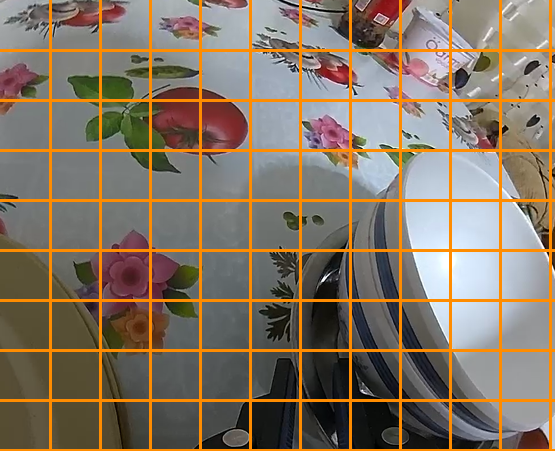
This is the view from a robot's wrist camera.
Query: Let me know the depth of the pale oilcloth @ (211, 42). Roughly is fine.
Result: The depth is 11 inches.
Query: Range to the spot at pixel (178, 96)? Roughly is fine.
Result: The camera is 9 inches from the spot at pixel (178, 96).
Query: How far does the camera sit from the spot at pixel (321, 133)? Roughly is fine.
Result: I'd estimate 10 inches.
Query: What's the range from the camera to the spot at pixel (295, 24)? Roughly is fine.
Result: Estimated at 15 inches.
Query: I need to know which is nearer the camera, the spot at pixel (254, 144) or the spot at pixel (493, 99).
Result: The spot at pixel (254, 144) is in front.
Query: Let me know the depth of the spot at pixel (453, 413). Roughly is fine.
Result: Approximately 3 inches.
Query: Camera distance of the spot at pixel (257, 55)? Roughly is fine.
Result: Somewhere near 11 inches.
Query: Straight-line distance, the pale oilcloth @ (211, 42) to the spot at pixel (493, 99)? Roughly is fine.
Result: Roughly 24 inches.
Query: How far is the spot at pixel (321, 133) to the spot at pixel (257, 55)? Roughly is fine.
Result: Roughly 4 inches.
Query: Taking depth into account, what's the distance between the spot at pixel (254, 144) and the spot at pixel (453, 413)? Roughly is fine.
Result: About 7 inches.
